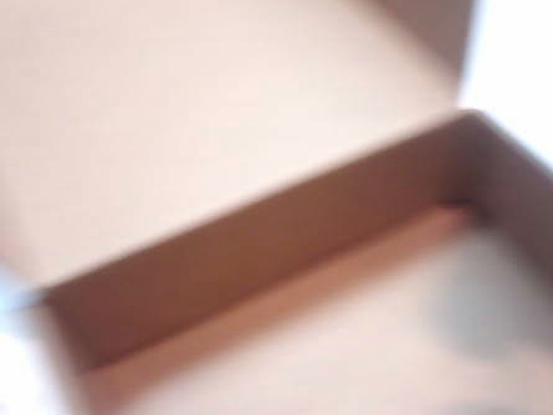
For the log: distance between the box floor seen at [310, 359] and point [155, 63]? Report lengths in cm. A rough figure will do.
15 centimeters
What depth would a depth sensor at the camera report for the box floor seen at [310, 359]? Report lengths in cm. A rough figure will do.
23 centimeters
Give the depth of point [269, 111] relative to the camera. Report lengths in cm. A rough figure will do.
24 centimeters
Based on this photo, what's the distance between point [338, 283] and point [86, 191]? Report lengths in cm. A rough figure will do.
11 centimeters
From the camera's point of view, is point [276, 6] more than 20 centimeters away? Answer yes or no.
Yes
